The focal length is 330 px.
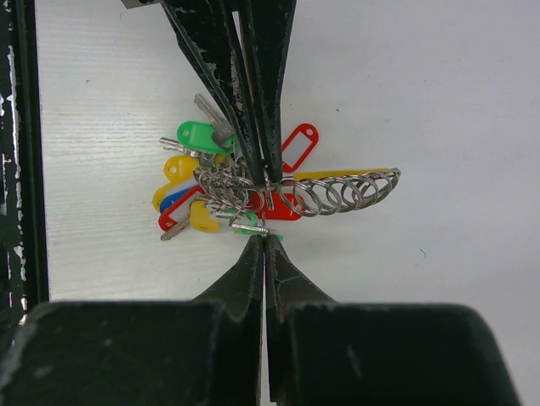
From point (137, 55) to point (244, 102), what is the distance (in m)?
0.185

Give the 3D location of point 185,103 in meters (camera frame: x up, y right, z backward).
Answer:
(0.079, -0.067, -0.262)

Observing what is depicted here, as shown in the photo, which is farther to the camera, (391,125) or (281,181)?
(391,125)

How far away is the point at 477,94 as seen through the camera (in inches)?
12.62

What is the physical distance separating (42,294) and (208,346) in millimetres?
260

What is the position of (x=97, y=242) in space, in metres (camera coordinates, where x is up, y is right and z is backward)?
(-0.029, -0.127, -0.243)

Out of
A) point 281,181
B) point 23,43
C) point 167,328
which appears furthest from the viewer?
point 23,43

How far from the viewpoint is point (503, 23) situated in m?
0.332

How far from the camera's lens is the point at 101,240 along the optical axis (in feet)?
0.799

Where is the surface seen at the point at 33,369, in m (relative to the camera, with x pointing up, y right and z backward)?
(-0.015, -0.021, -0.030)

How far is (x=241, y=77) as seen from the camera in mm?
111

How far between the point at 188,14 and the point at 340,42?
0.758 feet

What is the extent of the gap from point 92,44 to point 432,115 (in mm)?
295

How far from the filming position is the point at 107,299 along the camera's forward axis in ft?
0.795

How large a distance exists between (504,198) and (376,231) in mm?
142

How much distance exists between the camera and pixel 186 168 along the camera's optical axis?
0.256m

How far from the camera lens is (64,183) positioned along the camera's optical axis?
9.47 inches

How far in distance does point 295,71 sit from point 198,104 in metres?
0.088

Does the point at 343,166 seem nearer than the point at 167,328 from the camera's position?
No

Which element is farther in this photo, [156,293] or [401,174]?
[401,174]

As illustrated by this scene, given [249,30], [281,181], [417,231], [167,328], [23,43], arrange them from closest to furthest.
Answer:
[167,328] → [249,30] → [281,181] → [23,43] → [417,231]

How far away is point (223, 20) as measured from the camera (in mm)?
100

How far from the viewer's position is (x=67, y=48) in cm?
24.6
